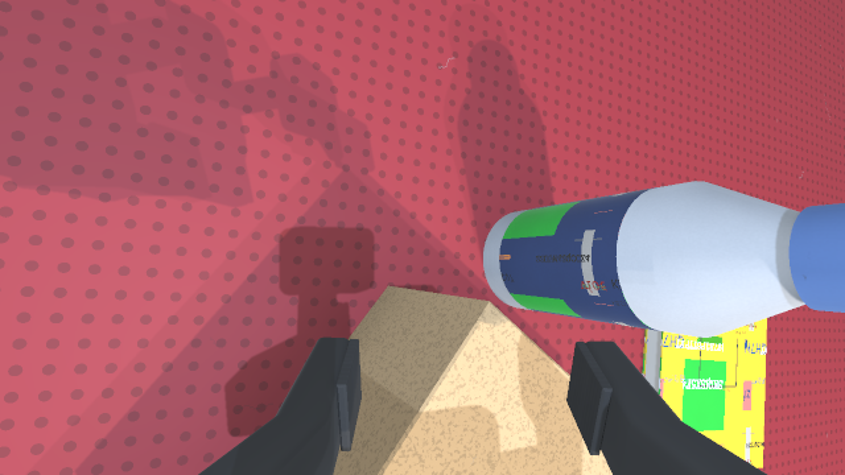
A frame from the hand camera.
how far ahead of the gripper tips is the bottle at (670, 259) along its axis
Use centimetres. Round it. Reply in plain English.
I'd say 4 cm.
Is pixel (777, 173) positioned less than 30 cm from the arm's fingertips?
no
how far to strafe and how far to raise or lower to aim at the bottle at (670, 259)
Use centimetres. Round it. Reply in plain English.
You'd go 7 cm right and 1 cm up.
Tell me the distance from the camera to pixel (347, 169). Use centimetres. Round it. Reply in plain English.
Approximately 20 cm.
Identify whether pixel (251, 178) is left or right of the gripper in the image. Reply in plain English.
Left, that's it.
Sideways, where's pixel (347, 169) compared to the fingertips (centimetres)? Round it. Reply in plain English.
Best guess: 5 cm left.
